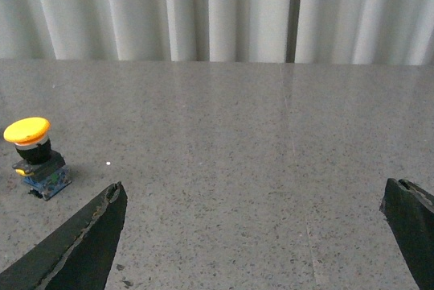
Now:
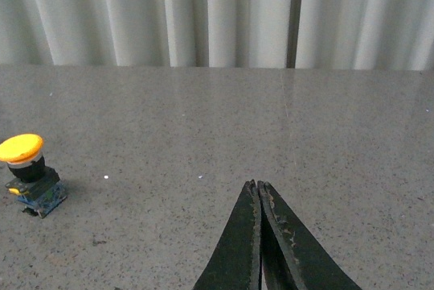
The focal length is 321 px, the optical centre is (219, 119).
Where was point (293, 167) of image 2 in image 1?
[292, 154]
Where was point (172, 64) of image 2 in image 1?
[173, 59]
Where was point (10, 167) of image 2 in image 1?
[17, 149]
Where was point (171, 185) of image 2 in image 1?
[172, 171]
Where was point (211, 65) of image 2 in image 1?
[212, 60]
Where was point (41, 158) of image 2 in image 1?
[47, 141]
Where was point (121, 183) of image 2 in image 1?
[123, 169]
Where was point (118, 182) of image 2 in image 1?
[120, 168]
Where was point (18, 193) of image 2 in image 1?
[23, 174]
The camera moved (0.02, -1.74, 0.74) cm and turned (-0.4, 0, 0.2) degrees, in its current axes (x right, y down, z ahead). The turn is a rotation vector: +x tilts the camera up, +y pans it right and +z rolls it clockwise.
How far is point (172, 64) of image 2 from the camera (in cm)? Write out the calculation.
In image 1: (173, 59)
Lens distortion: small
With the camera's turn undone = (173, 59) rotated by (0.4, 0, -0.2) degrees = (173, 57)
Shift in y = 57 − 64 = -7 px, too small to triangulate
Estimated depth ≈ 68.4 cm
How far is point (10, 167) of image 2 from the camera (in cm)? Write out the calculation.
In image 1: (17, 149)
Lens distortion: small
With the camera's turn undone = (17, 149) rotated by (0.4, 0, -0.2) degrees = (17, 147)
Shift in y = 147 − 167 = -20 px
Pixels from centre = 147 − 119 = 28 px
Depth = (focal length × move down − pixels from centre × move ahead) ÷ shift = (321 × (-1.74) − 28 × 0.74) ÷ (-20) = (-558.54 − 20.72) ÷ (-20) = -579.26 ÷ (-20) = 29.0 cm
